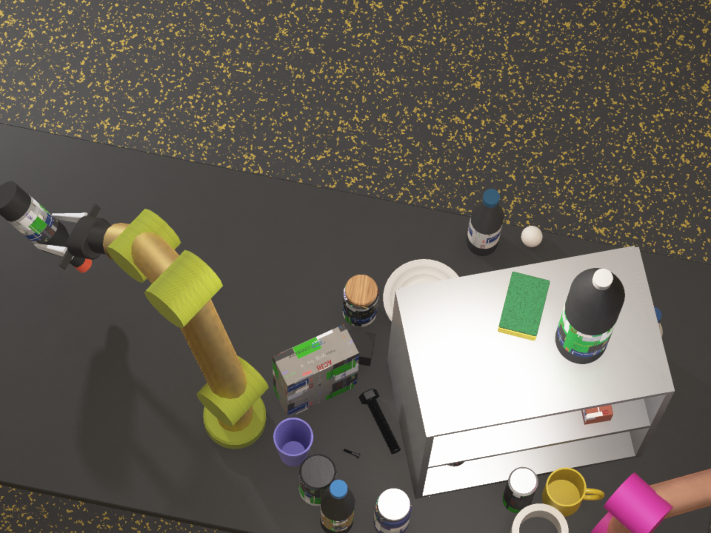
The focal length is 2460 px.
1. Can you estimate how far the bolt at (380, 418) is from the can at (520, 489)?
0.31m
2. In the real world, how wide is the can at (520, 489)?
0.05m
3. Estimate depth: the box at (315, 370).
4.31m
